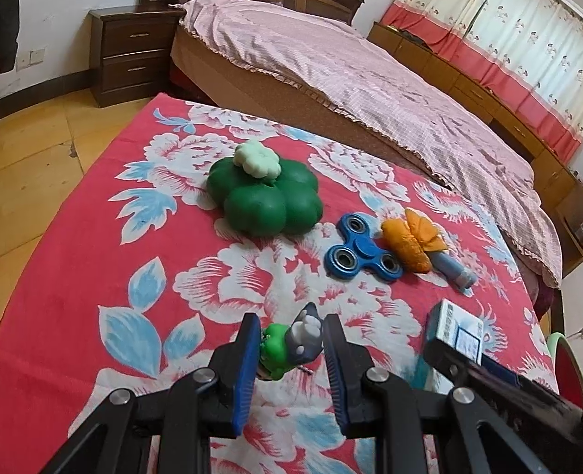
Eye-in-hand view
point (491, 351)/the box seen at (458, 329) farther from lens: point (491, 351)
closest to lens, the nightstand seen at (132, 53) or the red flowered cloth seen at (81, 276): the red flowered cloth
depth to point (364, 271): 8.9 inches
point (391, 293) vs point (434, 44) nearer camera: point (391, 293)
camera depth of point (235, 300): 6.8 inches
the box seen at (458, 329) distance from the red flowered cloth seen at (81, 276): 10.7 inches
